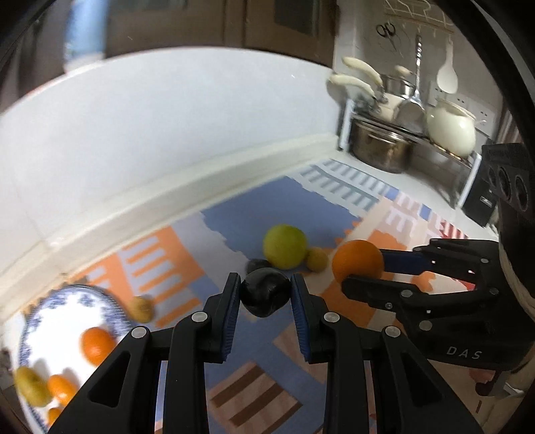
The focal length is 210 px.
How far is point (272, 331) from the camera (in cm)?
17.3
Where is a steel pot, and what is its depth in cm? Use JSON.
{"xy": [383, 150], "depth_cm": 45.0}
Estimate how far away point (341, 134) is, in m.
0.530
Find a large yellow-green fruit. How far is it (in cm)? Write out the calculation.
Position in the image: (285, 243)
Endpoints: (285, 224), (285, 269)
Size in pixels = 269 − 224 = 45 px
Physical size ≈ 4.8 cm
Depth = focal length × physical size / size in pixels = 210 × 4.8 / 45 = 22.4 cm
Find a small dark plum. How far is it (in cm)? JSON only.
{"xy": [264, 289], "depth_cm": 10.9}
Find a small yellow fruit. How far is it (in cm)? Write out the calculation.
Position in the image: (316, 258)
Endpoints: (314, 271), (321, 248)
Size in pixels = √((321 − 314)² + (271 − 248)²) = 24 px
Physical size ≈ 2.6 cm
Depth = focal length × physical size / size in pixels = 210 × 2.6 / 24 = 22.8 cm
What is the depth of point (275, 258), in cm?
21.0
